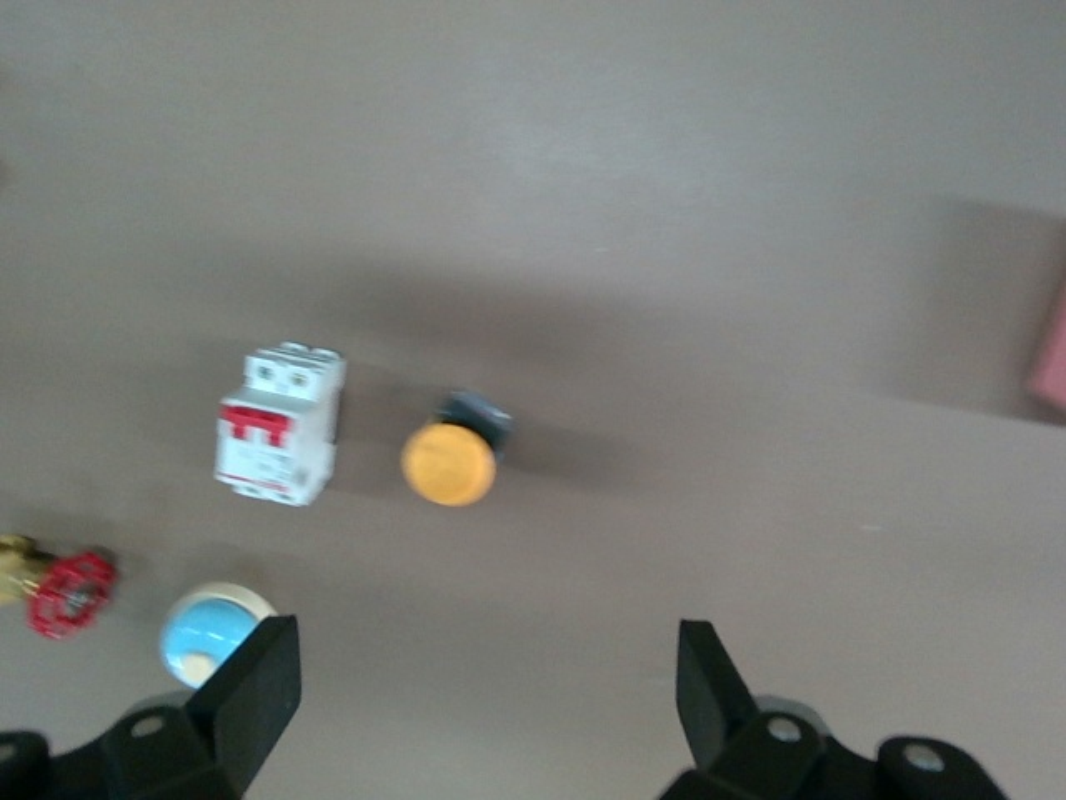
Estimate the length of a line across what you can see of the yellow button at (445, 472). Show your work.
Actual span ~ 3.8 cm
Opposite edges: (436, 502), (461, 426)
Span in the image = sqrt((461 - 436)**2 + (502 - 426)**2) = 80 px
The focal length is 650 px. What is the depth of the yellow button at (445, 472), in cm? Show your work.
Distance = focal length * actual span / span in the image = 650 * 3.8 / 80 = 30.9 cm
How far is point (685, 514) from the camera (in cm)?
39.1
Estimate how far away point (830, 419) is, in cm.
37.6
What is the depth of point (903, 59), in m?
0.33
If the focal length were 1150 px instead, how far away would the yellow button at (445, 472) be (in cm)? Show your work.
Distance = focal length * actual span / span in the image = 1150 * 3.8 / 80 = 54.6 cm
